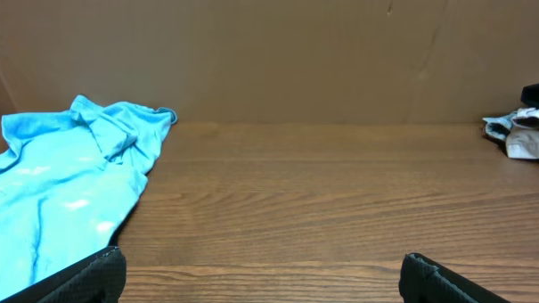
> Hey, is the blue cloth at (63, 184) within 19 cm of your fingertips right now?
no
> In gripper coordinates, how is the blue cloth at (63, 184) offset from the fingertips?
left 24.7 cm / down 10.8 cm / forward 23.1 cm
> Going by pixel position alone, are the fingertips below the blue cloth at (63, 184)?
yes
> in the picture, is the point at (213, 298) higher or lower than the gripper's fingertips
lower
